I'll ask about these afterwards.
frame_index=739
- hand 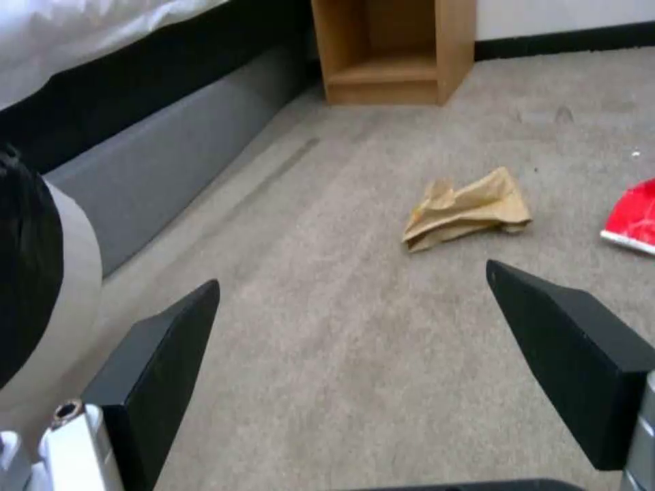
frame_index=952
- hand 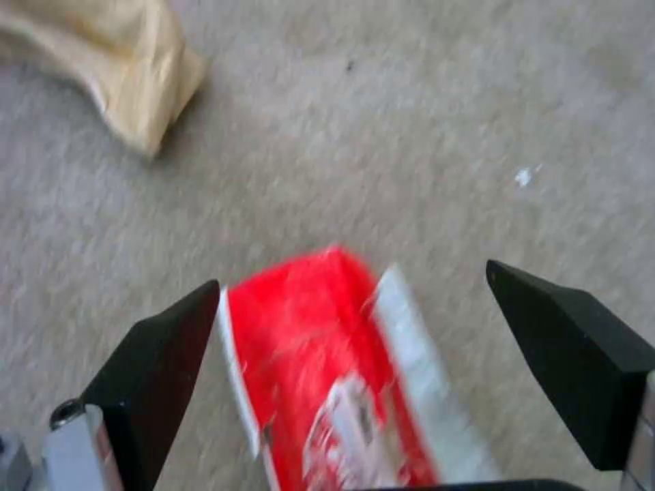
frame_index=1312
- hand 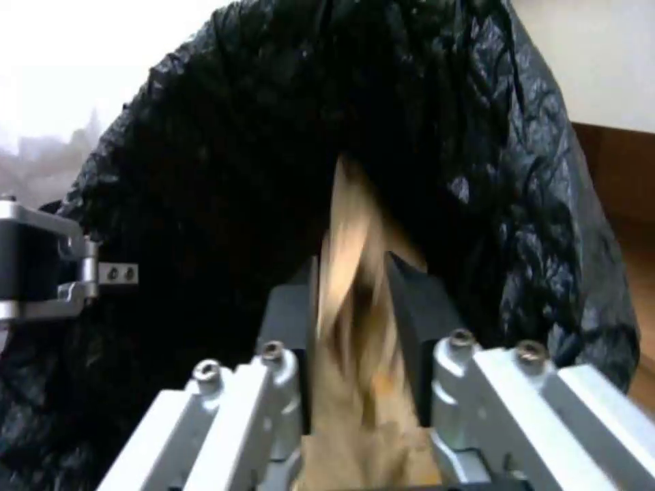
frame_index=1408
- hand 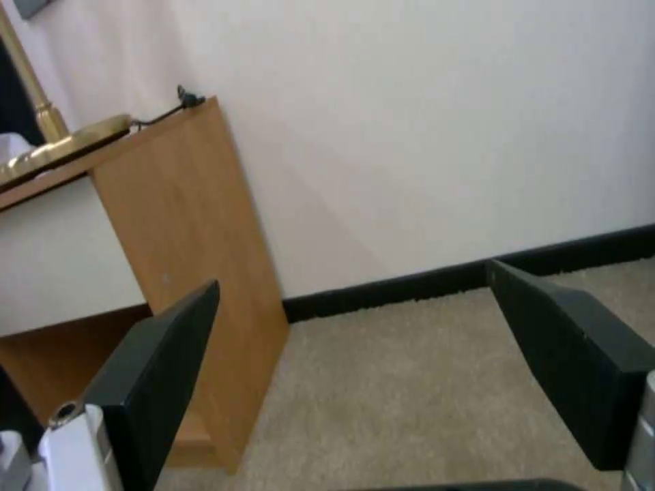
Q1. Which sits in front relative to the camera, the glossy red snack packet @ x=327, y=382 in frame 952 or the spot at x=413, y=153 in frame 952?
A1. the glossy red snack packet @ x=327, y=382 in frame 952

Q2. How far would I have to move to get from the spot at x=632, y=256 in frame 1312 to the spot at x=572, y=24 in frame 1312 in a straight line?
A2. ~35.0cm

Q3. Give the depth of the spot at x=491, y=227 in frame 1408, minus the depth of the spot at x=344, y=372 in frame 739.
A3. 24.9cm

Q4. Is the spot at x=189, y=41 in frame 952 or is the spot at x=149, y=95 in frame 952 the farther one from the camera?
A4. the spot at x=189, y=41 in frame 952

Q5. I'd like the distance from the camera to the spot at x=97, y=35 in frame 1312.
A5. ~39.0cm

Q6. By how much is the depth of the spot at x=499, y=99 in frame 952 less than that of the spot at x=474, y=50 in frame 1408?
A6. 26.7cm

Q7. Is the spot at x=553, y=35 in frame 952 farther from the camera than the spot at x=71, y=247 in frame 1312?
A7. yes

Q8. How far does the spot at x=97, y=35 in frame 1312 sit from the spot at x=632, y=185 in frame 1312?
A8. ~92.2cm

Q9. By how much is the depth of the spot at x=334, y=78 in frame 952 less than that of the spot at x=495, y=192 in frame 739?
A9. 23.8cm

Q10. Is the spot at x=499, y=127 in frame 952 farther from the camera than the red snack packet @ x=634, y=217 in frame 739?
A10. no

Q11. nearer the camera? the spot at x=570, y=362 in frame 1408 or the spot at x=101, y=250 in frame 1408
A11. the spot at x=570, y=362 in frame 1408

